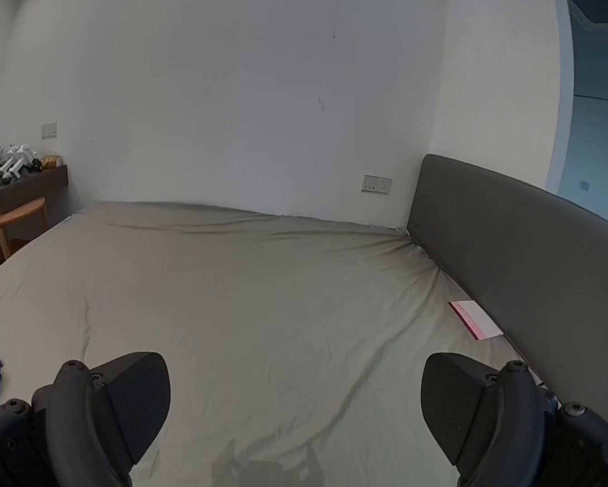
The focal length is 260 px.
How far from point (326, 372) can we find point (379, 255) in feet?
2.384

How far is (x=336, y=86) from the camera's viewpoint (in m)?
1.181

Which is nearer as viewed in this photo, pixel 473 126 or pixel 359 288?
pixel 359 288

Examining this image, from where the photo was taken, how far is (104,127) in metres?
1.113

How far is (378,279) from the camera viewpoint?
0.971 m

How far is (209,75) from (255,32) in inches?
13.24

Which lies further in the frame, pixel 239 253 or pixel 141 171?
pixel 141 171

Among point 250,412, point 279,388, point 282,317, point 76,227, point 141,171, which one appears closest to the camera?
point 250,412

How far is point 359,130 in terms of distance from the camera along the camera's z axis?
1294mm

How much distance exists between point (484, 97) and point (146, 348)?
1576 millimetres

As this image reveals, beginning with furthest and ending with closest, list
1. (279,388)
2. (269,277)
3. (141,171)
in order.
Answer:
1. (141,171)
2. (269,277)
3. (279,388)

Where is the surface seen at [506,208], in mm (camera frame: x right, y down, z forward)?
(744, -124, 743)

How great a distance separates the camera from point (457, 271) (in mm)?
1016

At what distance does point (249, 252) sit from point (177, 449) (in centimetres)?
77.8

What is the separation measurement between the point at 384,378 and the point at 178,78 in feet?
5.155

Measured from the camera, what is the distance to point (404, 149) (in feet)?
4.435

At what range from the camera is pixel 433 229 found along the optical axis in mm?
1228

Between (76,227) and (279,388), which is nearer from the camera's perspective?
(279,388)

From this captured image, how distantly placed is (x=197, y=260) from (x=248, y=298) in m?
0.289

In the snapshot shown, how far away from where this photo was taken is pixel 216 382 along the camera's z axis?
481mm

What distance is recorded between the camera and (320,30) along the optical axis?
1036 millimetres

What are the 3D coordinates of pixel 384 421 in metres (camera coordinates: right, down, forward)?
(0.173, 0.376, 0.442)

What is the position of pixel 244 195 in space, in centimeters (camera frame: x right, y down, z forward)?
(-33.2, -27.0, 139.5)
